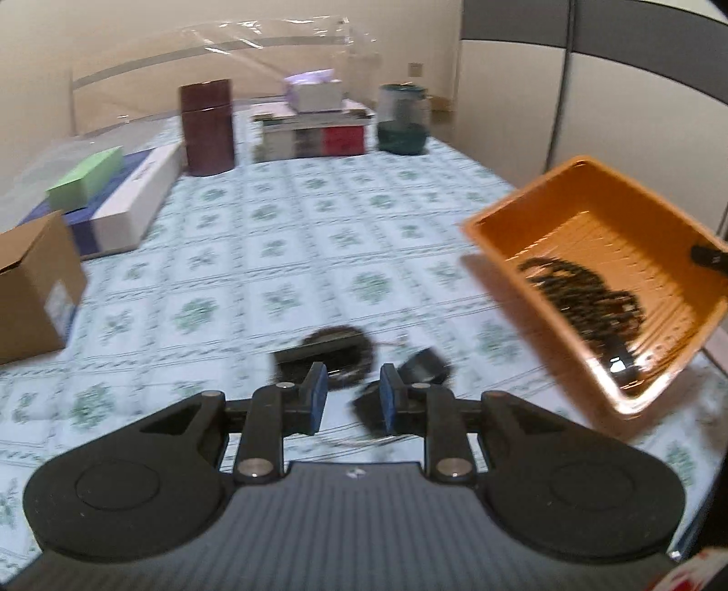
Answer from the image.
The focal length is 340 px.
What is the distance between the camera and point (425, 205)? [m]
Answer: 0.491 m
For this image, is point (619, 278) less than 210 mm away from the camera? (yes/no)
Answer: No
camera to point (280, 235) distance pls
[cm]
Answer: 40.5 cm
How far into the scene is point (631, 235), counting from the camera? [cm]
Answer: 29.1 cm
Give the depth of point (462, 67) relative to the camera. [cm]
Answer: 166.7 cm
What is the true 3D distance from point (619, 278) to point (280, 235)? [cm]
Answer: 39.6 cm
